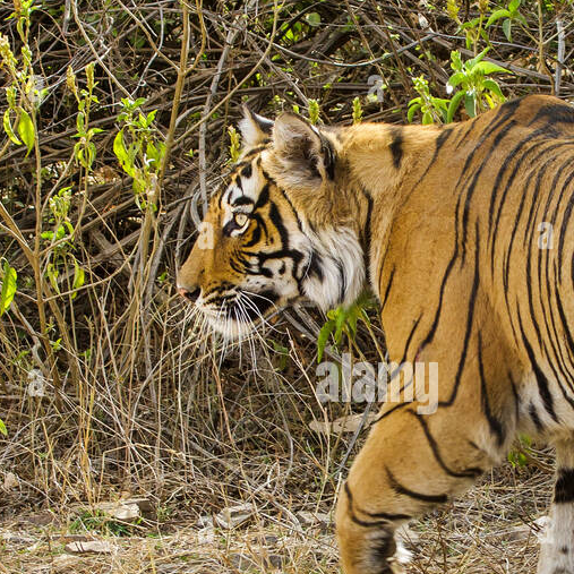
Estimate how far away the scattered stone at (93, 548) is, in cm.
1294.5
